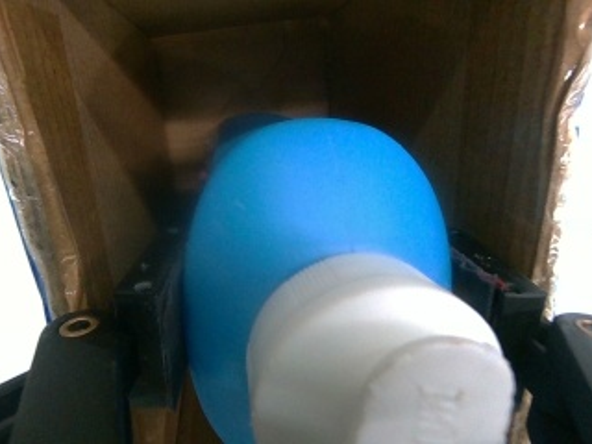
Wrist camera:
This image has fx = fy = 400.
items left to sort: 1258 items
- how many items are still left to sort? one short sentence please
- there are 1258 items left to sort.
- What is the depth value of the blue bottle at pixel [313, 241]?
- Somewhere near 0.070 m.
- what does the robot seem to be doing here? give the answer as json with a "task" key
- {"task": "picking up or placing a bottle in a cardboard box"}
- is the point at [189, 346] behind the point at [24, 343] depth-wise
(yes/no)
- no
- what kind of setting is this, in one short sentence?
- it's the inside of an open cardboard box.
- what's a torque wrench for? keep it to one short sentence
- it tightens bolts or nuts to a set amount of torque.
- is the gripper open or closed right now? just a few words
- partly open, around an object
- Please compare the point at [126, 315] and the point at [578, 300] and say which is nearer to the camera.
- Pretty sure it's the point at [126, 315].
